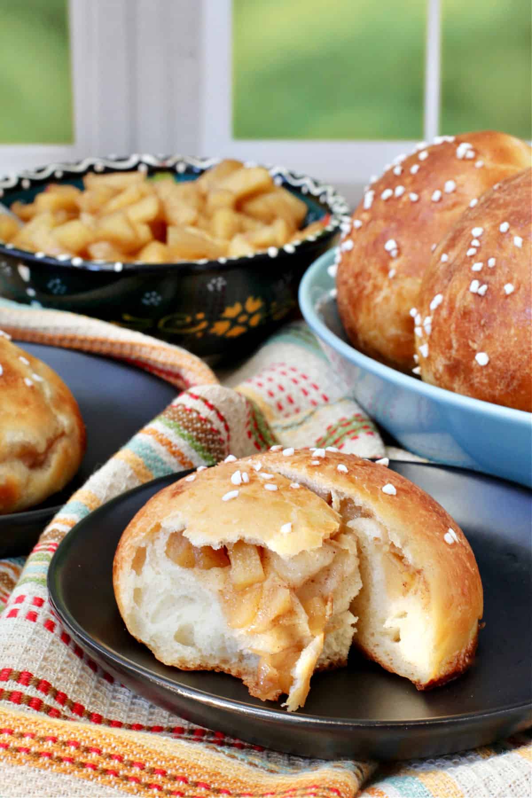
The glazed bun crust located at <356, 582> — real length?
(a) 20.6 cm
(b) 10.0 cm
b
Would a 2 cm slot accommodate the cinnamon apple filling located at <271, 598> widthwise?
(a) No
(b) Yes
a
